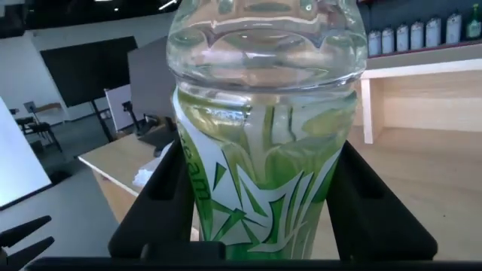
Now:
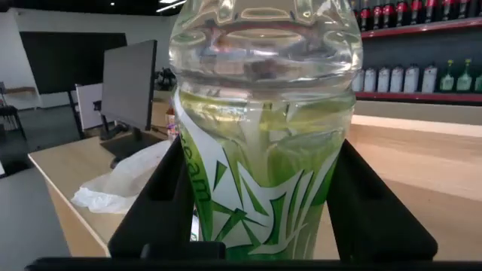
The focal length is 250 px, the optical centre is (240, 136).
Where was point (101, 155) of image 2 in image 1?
[142, 148]
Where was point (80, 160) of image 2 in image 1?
[124, 155]
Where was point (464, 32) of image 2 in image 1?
out of view
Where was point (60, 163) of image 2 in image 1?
[108, 160]
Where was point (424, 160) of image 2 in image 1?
[453, 103]
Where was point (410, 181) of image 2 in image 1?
[440, 125]
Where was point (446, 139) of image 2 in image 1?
[474, 78]
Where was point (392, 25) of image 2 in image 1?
out of view
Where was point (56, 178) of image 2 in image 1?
[109, 172]
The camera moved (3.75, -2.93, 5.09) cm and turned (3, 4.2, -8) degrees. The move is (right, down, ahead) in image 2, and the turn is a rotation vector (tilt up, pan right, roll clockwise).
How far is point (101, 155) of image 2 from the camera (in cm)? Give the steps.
Same point in image 1: (142, 148)
Lens distortion: small
Corrected for the turn = (142, 148) rotated by (-3, -4.2, 8) degrees = (118, 146)
Disparity in x = 118 − 101 = 17 px
Pixels from centre = 118 − 240 = -122 px
Depth = (focal length × move right − pixels from centre × move ahead) / disparity = (250 × 3.75 − (-122) × 5.09) / 17 = (937.5 − (-620.98)) / 17 = 1558.48 / 17 = 91.7 cm
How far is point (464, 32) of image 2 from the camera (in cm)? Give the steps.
Same point in image 1: out of view, so can't triangulate
Depth by eye ≈ 149.4 cm
